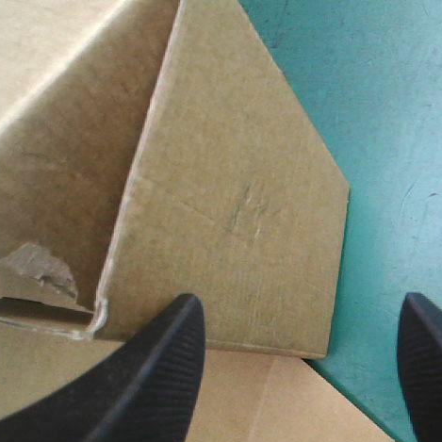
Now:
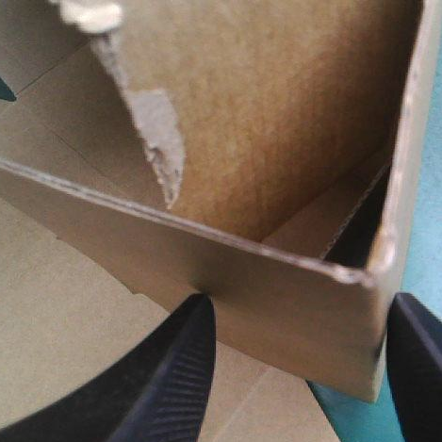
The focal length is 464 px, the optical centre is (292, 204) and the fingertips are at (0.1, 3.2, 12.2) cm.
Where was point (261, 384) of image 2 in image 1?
[271, 379]
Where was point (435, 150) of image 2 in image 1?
[352, 122]
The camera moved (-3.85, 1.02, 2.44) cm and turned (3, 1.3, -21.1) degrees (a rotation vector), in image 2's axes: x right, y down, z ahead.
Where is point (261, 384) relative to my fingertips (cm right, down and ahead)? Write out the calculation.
In image 1: (271, 379)
Lens distortion: small
With the camera's turn undone = (271, 379) rotated by (-3, -1.3, 21.1) degrees = (193, 385)
Shift in x = 193 - 261 = -68 px
Pixels from centre = 193 - 292 = -99 px
Depth = (focal length · move right - pixels from centre · move ahead) / shift = (464 · (-3.85) - (-99) · 2.44) / (-68) = (-1786.4 - (-241.56)) / (-68) = -1544.84 / (-68) = 22.7 cm
Right of the camera = (x - centre x) · depth / focal length = (261 - 292) · 22.7 / 464 = -1.5 cm
Down from the camera = (y - centre y) · depth / focal length = (384 - 204) · 22.7 / 464 = 8.8 cm
Offset = (right, down, depth) - fingertips = (-1.5, 8.8, 22.7) - (0.1, 3.2, 12.2) = (-1.6, 5.6, 10.5) cm
Between the fingers? no
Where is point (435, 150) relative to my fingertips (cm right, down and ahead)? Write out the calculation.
In image 1: (352, 122)
Lens distortion: small
With the camera's turn undone = (352, 122) rotated by (-3, -1.3, 21.1) degrees = (362, 171)
Shift in x = 362 - 435 = -73 px
Pixels from centre = 362 - 292 = 70 px
Depth = (focal length · move right - pixels from centre · move ahead) / shift = (464 · (-3.85) - 70 · 2.44) / (-73) = (-1786.4 - 170.8) / (-73) = -1957.2 / (-73) = 26.8 cm
Right of the camera = (x - centre x) · depth / focal length = (435 - 292) · 26.8 / 464 = 8.3 cm
Down from the camera = (y - centre y) · depth / focal length = (150 - 204) · 26.8 / 464 = -3.1 cm
Offset = (right, down, depth) - fingertips = (8.3, -3.1, 26.8) - (0.1, 3.2, 12.2) = (8.2, -6.3, 14.6) cm
Between the fingers? no
